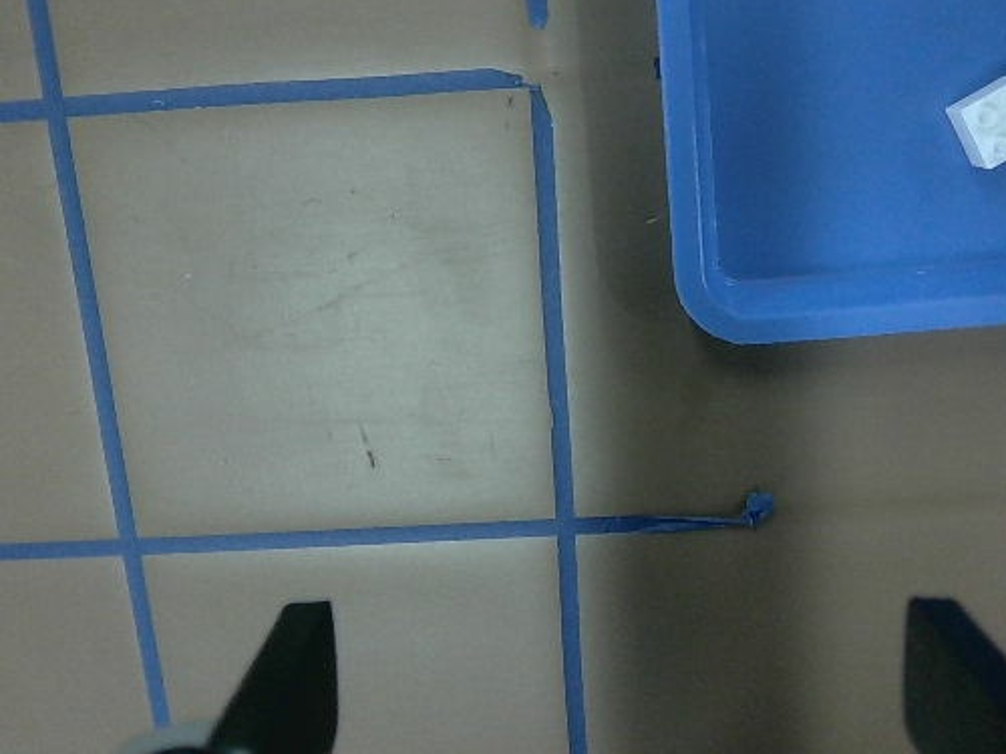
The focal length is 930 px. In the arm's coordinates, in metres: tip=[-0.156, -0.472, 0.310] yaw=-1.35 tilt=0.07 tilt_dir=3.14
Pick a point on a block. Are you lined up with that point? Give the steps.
Block: pixel (996, 121)
Going straight down, the gripper lands at: (591, 274)
Error right in the image: about 0.189 m
Error up in the image: about 0.072 m
Image right, in the arm's axes = (cos(yaw), sin(yaw)) = (cos(-1.35), sin(-1.35)) = (0.219, -0.976)
Image up, in the arm's axes = (-sin(yaw), cos(yaw)) = (0.976, 0.219)
Move = error right * image right + error up * image up = 0.189 * (0.219, -0.976) + 0.072 * (0.976, 0.219) = (0.112, -0.169) m
Goal = tip + move = (-0.156, -0.472) + (0.112, -0.169) = (-0.044, -0.641) m
Distance to move = sqrt(0.112^2 + (-0.169)^2) = 0.203 m
Lined up (within 0.02 m)? 0.203 >= 0.02, so no
